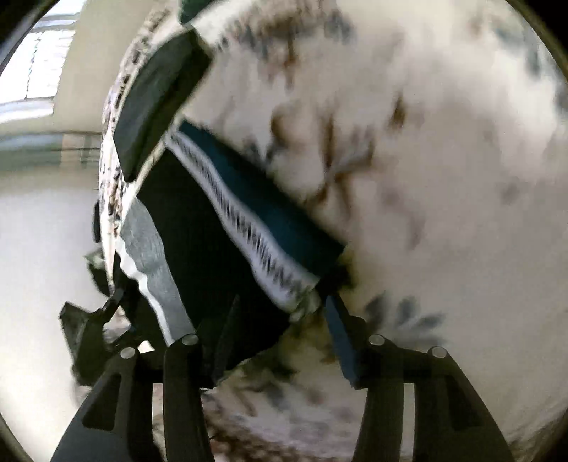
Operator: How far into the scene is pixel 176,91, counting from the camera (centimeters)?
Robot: 26.0
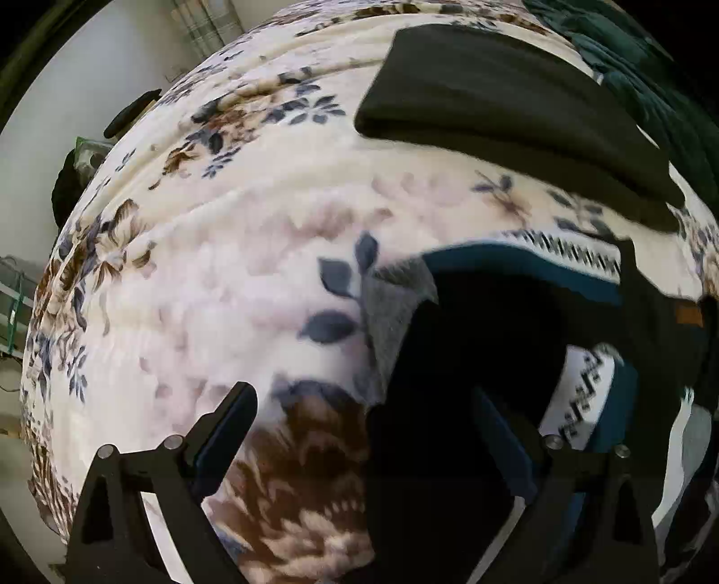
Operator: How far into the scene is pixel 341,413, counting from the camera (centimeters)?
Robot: 12.1
